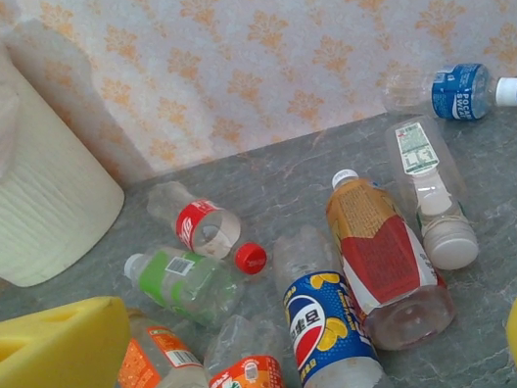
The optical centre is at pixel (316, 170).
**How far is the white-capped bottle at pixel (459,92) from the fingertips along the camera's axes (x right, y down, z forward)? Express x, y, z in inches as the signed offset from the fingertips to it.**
(6.2, -4.7, 12.9)

